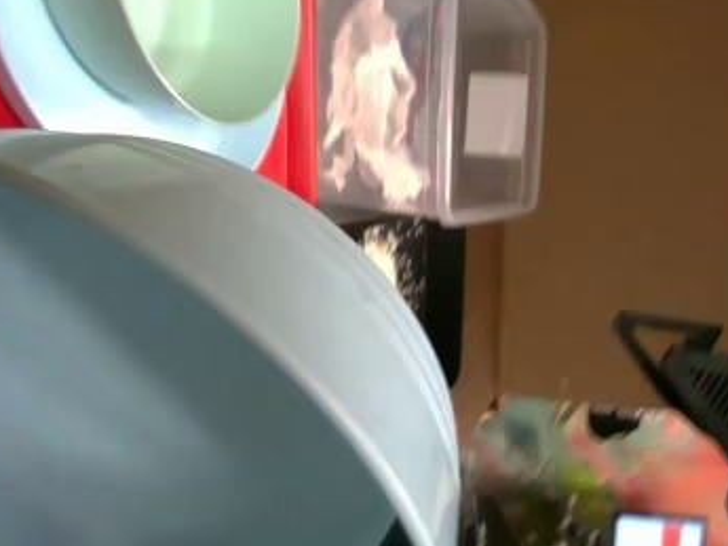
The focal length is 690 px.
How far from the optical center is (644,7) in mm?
870

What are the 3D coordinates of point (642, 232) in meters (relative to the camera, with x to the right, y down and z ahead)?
(0.391, -0.057, 0.922)

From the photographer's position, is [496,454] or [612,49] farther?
[496,454]

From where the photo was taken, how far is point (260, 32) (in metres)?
0.33

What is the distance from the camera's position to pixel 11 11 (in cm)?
25.0

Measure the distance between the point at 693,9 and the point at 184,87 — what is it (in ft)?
2.56

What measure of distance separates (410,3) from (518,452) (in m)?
2.40

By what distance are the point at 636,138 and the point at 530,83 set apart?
31.7cm

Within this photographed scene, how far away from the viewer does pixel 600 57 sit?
904 mm

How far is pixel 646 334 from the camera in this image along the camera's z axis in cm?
46.5

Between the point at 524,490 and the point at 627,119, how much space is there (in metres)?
2.01

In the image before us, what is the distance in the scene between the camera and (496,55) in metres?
0.67

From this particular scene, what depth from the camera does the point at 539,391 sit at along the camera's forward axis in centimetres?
103.3

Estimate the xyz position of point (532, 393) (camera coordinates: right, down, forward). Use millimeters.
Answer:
(263, 187, 1038)

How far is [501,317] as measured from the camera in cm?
103.2

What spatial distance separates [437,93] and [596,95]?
23.85 inches

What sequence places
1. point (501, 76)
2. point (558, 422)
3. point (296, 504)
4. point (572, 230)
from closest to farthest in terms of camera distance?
point (296, 504) < point (501, 76) < point (572, 230) < point (558, 422)

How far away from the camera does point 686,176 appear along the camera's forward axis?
884mm

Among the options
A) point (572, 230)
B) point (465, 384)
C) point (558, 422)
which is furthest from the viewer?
point (558, 422)

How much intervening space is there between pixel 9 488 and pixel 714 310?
3.107 feet

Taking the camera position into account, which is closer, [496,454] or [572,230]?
[572,230]

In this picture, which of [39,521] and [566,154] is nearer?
[39,521]

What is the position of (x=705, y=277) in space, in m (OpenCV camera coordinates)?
(0.474, 0.005, 0.897)
